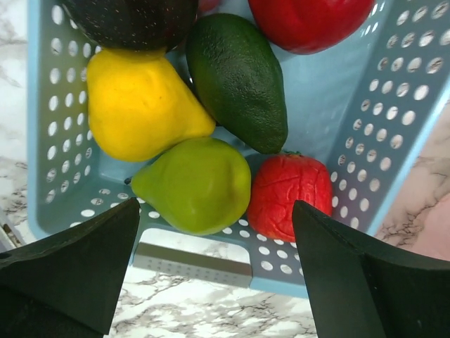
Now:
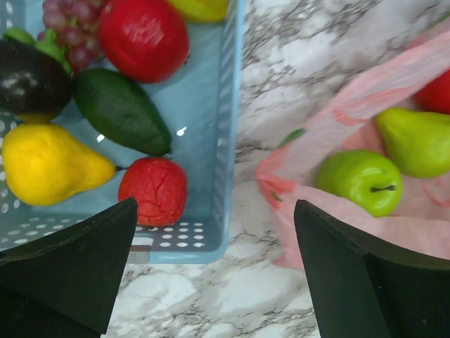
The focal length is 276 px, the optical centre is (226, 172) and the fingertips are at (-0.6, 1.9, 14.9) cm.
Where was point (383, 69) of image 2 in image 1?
out of view
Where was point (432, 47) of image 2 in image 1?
out of view
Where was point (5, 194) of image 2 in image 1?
[79, 143]
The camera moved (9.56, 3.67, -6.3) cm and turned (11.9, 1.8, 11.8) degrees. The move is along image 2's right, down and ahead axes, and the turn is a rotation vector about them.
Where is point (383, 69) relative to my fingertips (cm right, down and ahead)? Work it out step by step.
In image 1: out of view, so can't triangulate
Depth ≈ 17.6 cm
Right of the camera = (x - centre x) * depth / focal length = (383 - 226) * 17.6 / 276 = 10.0 cm
Down from the camera = (y - centre y) * depth / focal length = (69 - 172) * 17.6 / 276 = -6.6 cm
Offset = (right, down, depth) - fingertips = (10.0, -6.6, 17.6) - (-0.6, 1.9, 14.9) = (10.6, -8.5, 2.7) cm
Between the fingers? no
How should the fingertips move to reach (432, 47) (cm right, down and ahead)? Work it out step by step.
In image 1: out of view, so can't triangulate
Depth ≈ 16.7 cm
Right of the camera = (x - centre x) * depth / focal length = (432 - 226) * 16.7 / 276 = 12.5 cm
Down from the camera = (y - centre y) * depth / focal length = (47 - 172) * 16.7 / 276 = -7.6 cm
Offset = (right, down, depth) - fingertips = (12.5, -7.6, 16.7) - (-0.6, 1.9, 14.9) = (13.1, -9.5, 1.8) cm
Between the fingers? no
